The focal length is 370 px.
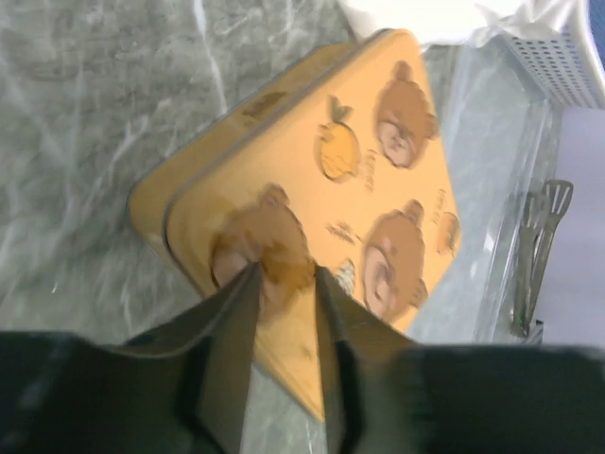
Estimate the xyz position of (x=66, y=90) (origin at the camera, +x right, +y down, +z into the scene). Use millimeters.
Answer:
(-101, -60, 157)

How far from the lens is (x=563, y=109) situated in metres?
0.620

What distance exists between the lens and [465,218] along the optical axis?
1.417ft

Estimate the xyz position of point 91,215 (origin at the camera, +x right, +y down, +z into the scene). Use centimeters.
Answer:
(-9.9, -0.7, 17.3)

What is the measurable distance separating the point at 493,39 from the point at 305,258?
0.369 metres

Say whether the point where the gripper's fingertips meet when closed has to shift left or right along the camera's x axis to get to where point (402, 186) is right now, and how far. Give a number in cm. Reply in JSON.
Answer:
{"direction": "right", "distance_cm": 6.9}

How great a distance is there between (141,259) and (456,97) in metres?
0.331

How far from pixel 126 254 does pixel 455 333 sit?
0.426m

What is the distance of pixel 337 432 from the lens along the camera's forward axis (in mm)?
69

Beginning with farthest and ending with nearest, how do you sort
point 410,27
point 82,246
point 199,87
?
1. point 410,27
2. point 199,87
3. point 82,246

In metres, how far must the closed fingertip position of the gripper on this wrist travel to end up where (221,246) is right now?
0.029

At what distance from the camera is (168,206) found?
14.4 cm

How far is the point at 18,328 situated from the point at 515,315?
2.250 feet

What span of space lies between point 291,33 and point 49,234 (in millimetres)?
175

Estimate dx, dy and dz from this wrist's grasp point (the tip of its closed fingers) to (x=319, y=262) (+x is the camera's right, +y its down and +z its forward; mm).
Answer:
(15, 0, 45)

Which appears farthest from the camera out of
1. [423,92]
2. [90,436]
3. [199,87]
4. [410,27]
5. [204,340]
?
[410,27]

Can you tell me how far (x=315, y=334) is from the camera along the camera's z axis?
0.202m

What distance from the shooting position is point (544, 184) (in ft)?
1.980

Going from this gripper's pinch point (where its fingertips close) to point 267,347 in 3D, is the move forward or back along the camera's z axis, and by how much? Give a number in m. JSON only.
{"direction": "forward", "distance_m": 0.031}

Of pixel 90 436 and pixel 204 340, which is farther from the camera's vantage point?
pixel 204 340

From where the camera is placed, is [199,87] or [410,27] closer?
[199,87]

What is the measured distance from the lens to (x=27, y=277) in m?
0.161

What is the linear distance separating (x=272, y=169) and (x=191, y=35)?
0.291ft

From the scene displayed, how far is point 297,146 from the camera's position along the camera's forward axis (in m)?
0.169

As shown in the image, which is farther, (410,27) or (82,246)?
(410,27)

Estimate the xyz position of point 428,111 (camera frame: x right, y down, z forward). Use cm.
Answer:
(8.0, -7.5, 23.2)

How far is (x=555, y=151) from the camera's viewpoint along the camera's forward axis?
0.617 metres
